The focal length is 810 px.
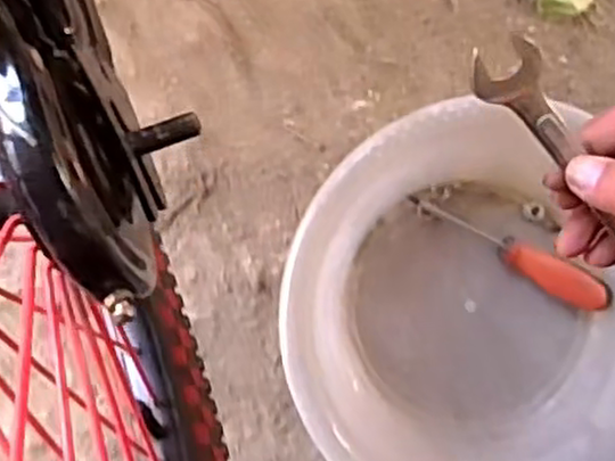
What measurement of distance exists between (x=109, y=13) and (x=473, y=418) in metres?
0.485

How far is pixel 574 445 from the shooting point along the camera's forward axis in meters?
0.698

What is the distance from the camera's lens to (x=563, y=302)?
73.9 centimetres

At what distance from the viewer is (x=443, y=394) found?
2.409ft

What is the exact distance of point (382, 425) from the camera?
676mm

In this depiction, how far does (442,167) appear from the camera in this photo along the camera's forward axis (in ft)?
2.345

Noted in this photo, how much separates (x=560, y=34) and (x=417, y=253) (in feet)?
0.810

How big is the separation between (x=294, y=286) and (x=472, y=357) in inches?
8.41

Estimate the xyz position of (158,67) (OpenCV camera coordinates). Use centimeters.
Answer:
(-12.9, -14.3, 71.5)

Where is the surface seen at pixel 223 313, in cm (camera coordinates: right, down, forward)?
(-7.1, 7.3, 71.2)

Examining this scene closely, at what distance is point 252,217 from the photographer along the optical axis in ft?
2.383

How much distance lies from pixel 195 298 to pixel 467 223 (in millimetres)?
253

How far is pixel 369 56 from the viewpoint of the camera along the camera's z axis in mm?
738

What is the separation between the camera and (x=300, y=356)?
0.619m

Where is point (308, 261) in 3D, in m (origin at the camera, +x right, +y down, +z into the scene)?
(0.002, 0.024, 0.623)

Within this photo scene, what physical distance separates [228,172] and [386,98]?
159mm

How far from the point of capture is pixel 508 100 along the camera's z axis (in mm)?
323
